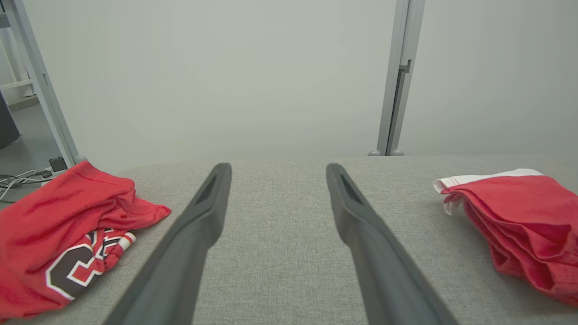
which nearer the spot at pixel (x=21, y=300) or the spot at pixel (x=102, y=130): the spot at pixel (x=21, y=300)
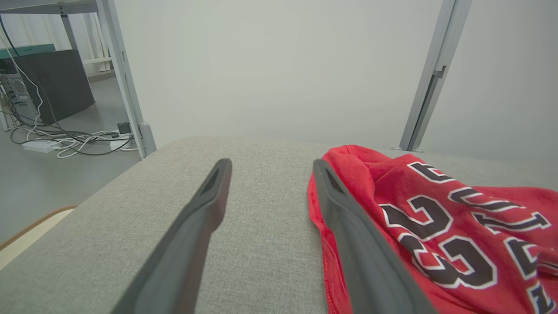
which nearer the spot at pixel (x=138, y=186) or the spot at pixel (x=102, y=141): the spot at pixel (x=138, y=186)
